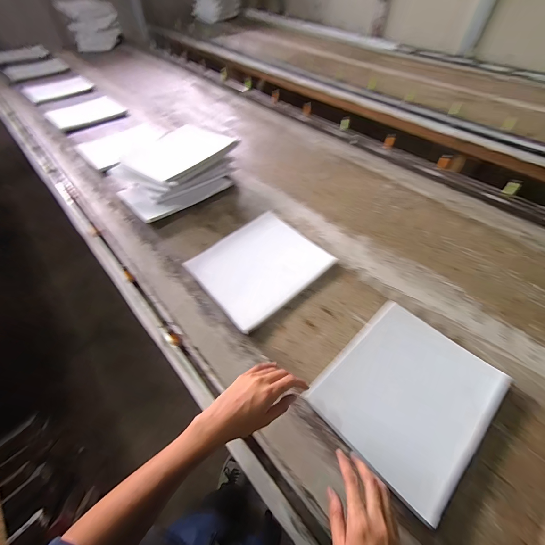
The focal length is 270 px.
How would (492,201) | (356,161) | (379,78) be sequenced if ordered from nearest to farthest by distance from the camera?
1. (492,201)
2. (356,161)
3. (379,78)

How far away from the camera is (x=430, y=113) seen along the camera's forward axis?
106.8 cm

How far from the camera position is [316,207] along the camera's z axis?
791 mm

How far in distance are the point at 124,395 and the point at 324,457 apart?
3.344 ft

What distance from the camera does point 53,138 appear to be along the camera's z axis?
979 mm

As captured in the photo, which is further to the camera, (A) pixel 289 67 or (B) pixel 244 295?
(A) pixel 289 67

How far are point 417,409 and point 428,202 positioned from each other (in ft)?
1.946

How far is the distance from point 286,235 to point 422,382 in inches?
16.32

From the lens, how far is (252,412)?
0.340 meters

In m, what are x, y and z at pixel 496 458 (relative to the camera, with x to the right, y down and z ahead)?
(0.335, 0.278, 0.403)

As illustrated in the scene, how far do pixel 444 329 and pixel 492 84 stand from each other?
149.3cm

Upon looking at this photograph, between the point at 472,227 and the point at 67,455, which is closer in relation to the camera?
the point at 472,227

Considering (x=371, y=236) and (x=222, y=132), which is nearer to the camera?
(x=371, y=236)

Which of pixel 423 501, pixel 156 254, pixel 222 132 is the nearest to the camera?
pixel 423 501

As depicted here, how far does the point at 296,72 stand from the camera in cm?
142.0

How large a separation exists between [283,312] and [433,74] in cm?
162.6

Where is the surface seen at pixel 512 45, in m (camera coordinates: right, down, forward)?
(1.423, -1.345, 1.596)

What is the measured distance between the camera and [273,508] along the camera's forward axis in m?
0.368

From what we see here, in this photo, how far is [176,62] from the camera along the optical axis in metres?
1.491

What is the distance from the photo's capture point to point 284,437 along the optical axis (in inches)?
16.99

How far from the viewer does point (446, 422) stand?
42.2 centimetres

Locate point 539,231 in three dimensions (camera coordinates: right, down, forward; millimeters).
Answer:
(672, -103, 678)

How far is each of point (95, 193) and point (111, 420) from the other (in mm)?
855
